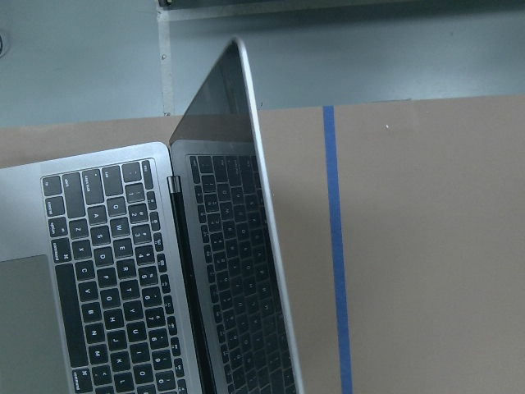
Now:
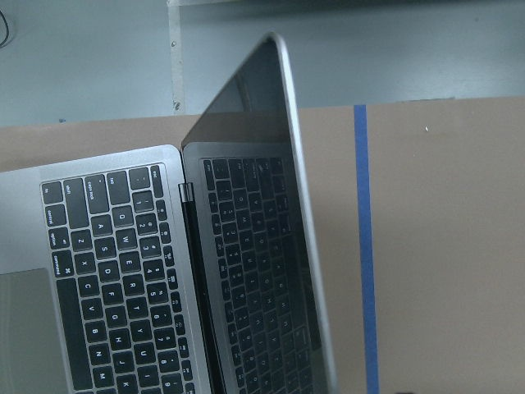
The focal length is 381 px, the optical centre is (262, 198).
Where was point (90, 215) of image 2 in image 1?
[87, 206]
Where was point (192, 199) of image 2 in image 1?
[179, 190]
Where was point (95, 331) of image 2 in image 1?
[91, 312]
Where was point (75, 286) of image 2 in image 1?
[72, 270]
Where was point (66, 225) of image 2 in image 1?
[65, 215]
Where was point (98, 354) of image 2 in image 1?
[94, 333]
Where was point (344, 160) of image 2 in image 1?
[316, 155]
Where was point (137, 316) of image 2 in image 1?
[129, 297]
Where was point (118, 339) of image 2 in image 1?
[112, 319]
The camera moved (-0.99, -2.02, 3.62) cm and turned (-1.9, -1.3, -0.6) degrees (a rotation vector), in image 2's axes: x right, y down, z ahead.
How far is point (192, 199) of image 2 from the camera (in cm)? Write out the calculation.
Same point in image 1: (179, 190)
Lens distortion: small
Corrected for the turn = (179, 190) rotated by (1.9, 1.3, 0.6) degrees = (188, 177)
Shift in y = 177 - 199 = -22 px
Pixels from centre = 177 - 198 = -21 px
Depth = (focal length · move down - pixels from centre · move ahead) / shift = (381 · (-2.02) - (-21) · 3.62) / (-22) = (-769.62 - (-76.02)) / (-22) = -693.6 / (-22) = 31.5 cm
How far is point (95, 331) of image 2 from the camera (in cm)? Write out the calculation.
Same point in image 1: (91, 312)
Lens distortion: small
Corrected for the turn = (91, 312) rotated by (1.9, 1.3, 0.6) degrees = (102, 296)
Shift in y = 296 - 331 = -35 px
Pixels from centre = 296 - 198 = 98 px
Depth = (focal length · move down - pixels from centre · move ahead) / shift = (381 · (-2.02) - 98 · 3.62) / (-35) = (-769.62 - 354.76) / (-35) = -1124.38 / (-35) = 32.1 cm
